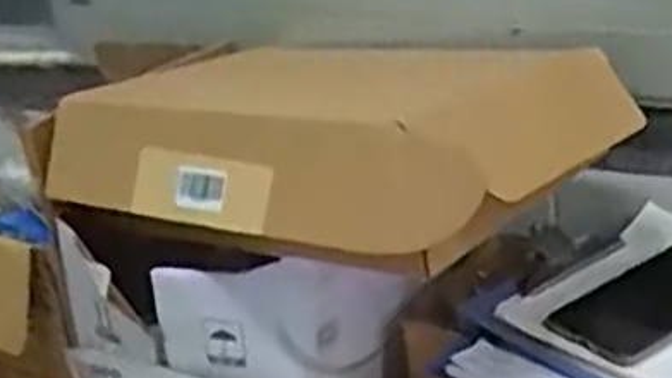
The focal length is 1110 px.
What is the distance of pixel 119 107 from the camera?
0.87 meters

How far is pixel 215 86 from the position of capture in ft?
3.13

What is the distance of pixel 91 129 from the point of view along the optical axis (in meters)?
0.90

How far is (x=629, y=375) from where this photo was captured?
778mm

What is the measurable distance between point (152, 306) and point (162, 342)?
0.109ft

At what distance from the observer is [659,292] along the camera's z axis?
0.85 meters

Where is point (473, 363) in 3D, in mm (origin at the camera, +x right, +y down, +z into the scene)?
(101, 128, 812)

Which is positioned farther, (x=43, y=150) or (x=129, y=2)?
(x=129, y=2)

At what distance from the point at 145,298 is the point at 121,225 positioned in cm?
6.5

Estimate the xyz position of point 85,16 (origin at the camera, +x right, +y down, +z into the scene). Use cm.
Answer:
(-29.1, -20.0, 129.7)

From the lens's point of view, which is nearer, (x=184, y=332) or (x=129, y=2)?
(x=184, y=332)

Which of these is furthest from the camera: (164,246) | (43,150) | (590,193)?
(590,193)

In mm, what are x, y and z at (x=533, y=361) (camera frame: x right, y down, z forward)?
(144, 126, 809)

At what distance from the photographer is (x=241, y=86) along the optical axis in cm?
96.1

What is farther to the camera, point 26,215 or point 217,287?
point 26,215

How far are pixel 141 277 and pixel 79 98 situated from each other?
0.16 metres

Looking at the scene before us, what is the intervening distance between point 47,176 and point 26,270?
0.11 meters

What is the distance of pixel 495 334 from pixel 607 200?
0.874ft

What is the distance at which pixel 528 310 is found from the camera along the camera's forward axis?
838mm

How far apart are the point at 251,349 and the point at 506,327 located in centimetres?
20.0

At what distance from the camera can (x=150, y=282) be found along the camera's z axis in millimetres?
880

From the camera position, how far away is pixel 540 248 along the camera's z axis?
0.95 meters

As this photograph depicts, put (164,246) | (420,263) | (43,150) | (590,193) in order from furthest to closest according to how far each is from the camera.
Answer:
1. (590,193)
2. (43,150)
3. (164,246)
4. (420,263)
